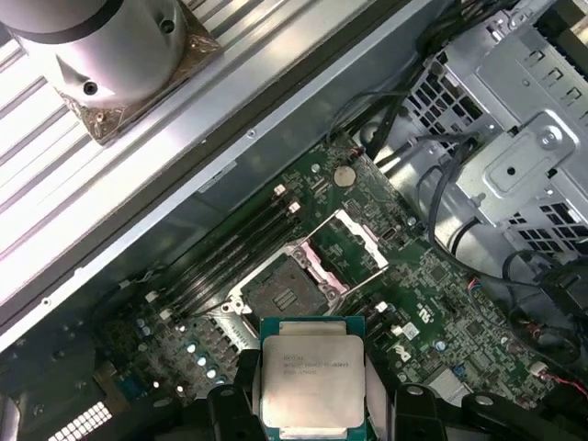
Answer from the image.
range to the cpu cover near <365, 237>	13.0 inches
distance camera to the surface at <71, 216>	14.4 inches
farther from camera (the surface at <295, 423> vs the surface at <38, 121>)	The surface at <38, 121>
sensor-to-surface at <198, 115> distance	14.6 inches
the surface at <123, 118> distance to camera	14.2 inches
the surface at <454, 384> depth	12.4 inches
